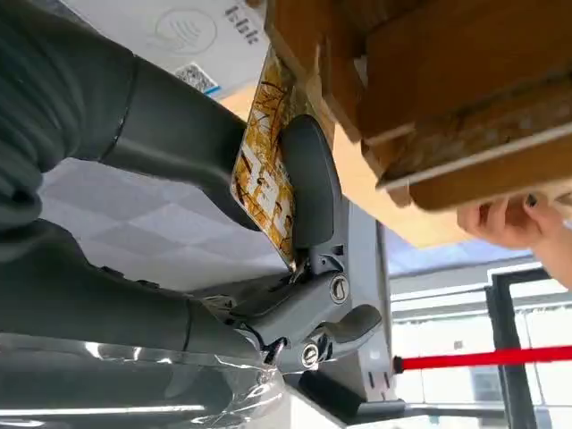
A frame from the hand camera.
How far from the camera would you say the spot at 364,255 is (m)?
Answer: approx. 1.388 metres
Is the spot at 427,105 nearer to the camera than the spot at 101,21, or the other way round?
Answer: the spot at 427,105
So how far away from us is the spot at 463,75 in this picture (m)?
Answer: approx. 0.122 metres
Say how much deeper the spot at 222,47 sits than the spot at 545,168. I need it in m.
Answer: approx. 0.102 metres
